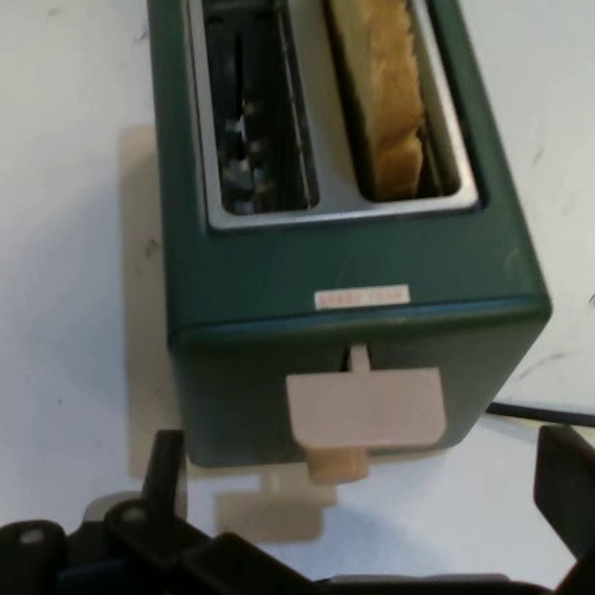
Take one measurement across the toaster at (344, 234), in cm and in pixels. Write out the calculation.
Real size: about 12.6 cm
Edges: (163, 245), (525, 225)
Size in pixels = sqrt((525 - 163)^2 + (245 - 225)^2) = 363 px
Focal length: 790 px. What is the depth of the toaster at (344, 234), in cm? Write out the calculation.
Depth = focal length * real size / size in pixels = 790 * 12.6 / 363 = 27.4 cm
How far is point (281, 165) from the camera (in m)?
0.36
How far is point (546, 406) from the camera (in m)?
0.42
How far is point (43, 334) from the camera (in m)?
0.45
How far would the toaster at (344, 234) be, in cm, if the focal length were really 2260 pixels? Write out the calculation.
Depth = focal length * real size / size in pixels = 2260 * 12.6 / 363 = 78.4 cm
